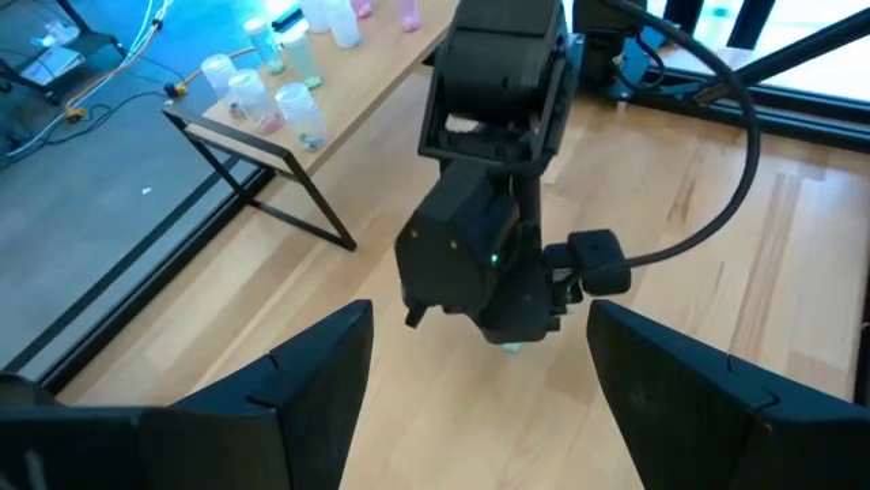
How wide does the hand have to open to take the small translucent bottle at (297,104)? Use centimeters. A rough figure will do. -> 3 centimeters
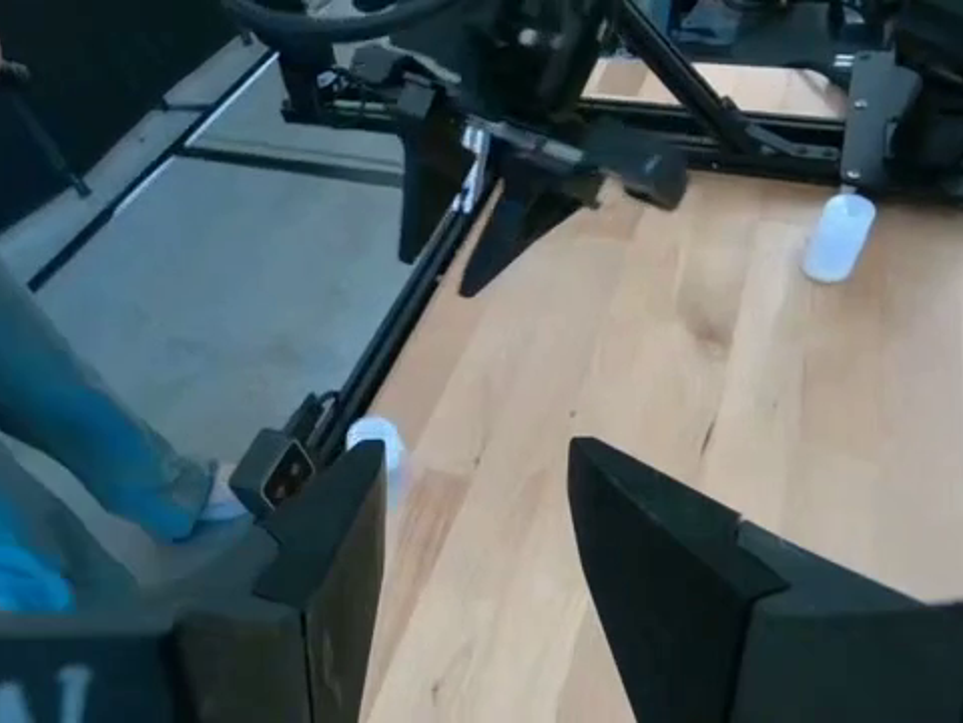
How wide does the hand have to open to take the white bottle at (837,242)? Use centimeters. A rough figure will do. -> 3 centimeters
